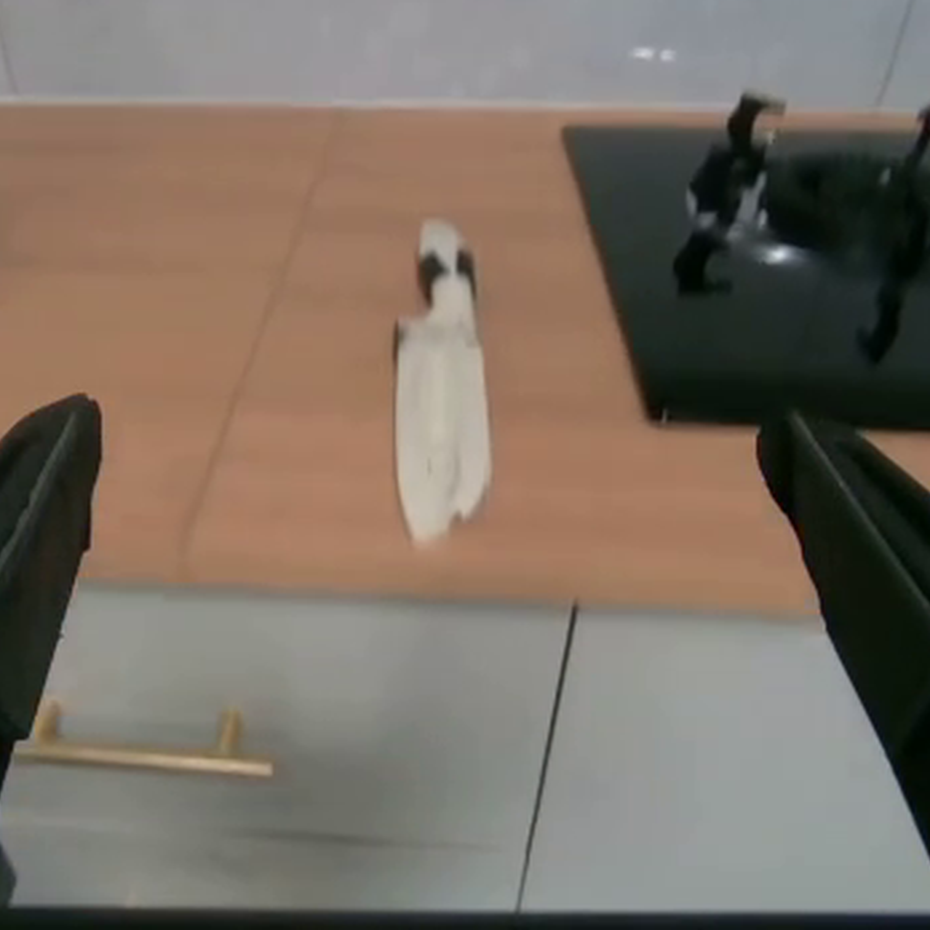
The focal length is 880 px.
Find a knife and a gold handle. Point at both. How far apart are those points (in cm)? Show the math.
Knife: pixel (439, 354), depth ≈ 44.5 cm
Gold handle: pixel (220, 760), depth ≈ 44.7 cm
Offset across the image ≈ 23.6 cm
Depth offset = 44.7 − 44.5 = 0.2 cm
Total distance = √(offset across the image² + depth offset²) = √(23.6² + 0.2²) = 23.6 cm
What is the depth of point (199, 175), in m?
0.67
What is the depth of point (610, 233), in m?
0.58
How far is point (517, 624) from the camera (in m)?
0.40
